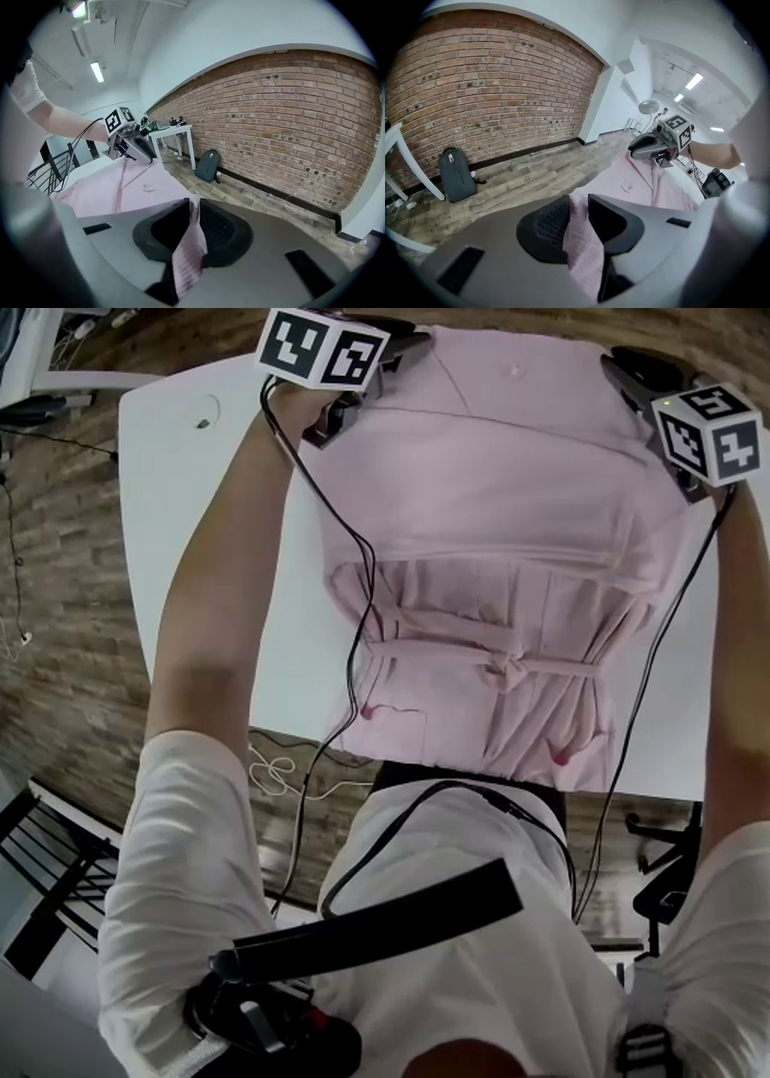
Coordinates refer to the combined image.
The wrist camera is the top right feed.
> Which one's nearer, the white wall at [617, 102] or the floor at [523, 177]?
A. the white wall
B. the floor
B. the floor
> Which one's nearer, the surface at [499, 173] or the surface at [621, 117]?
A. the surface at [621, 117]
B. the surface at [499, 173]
B. the surface at [499, 173]
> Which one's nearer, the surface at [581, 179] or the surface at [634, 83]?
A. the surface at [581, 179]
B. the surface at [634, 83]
A. the surface at [581, 179]
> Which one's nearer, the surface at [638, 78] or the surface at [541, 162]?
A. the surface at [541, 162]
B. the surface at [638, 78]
A. the surface at [541, 162]
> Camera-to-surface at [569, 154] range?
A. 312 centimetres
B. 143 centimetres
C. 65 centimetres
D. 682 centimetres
B. 143 centimetres
